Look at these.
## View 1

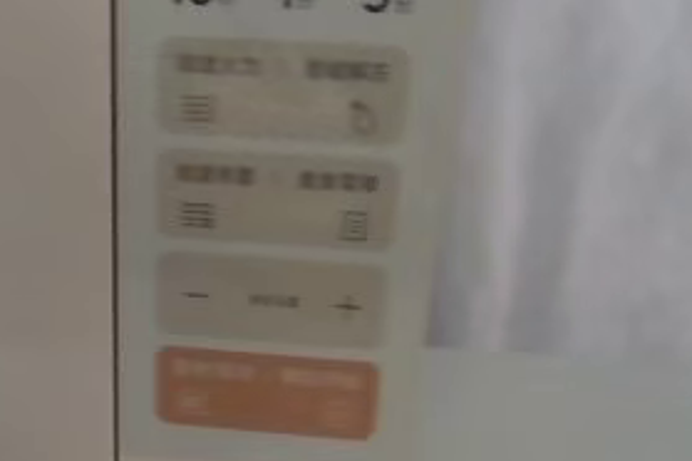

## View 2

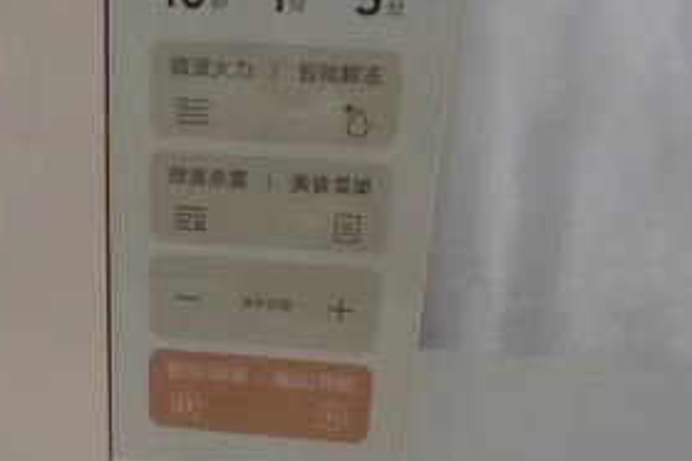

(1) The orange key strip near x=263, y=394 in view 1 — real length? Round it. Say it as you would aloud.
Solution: Six centimetres.
